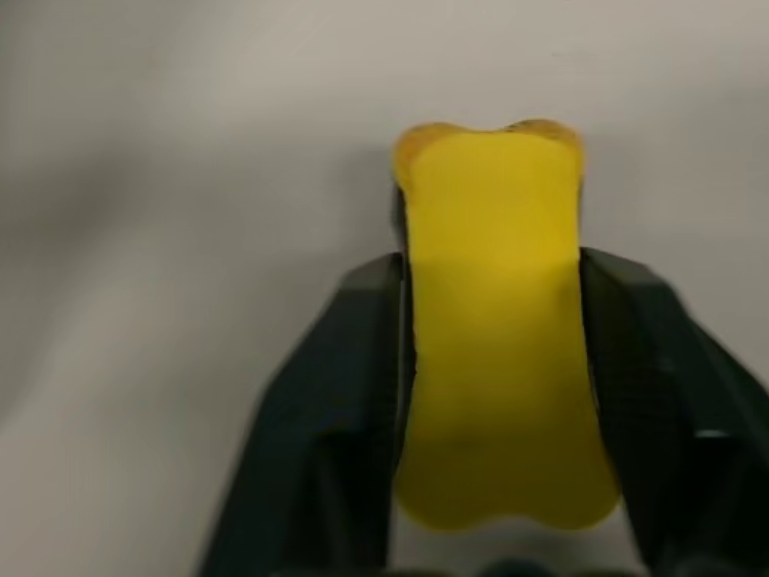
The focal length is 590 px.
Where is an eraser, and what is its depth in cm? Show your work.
Position in the image: (493, 369)
Edges: (507, 129), (507, 515)
Span in the image = 515 - 129 = 386 px
True span: about 6.2 cm
Distance = focal length * true span / span in the image = 590 * 6.2 / 386 = 9.5 cm
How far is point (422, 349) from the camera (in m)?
0.091
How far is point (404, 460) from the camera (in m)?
0.087
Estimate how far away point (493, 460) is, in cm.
8.7
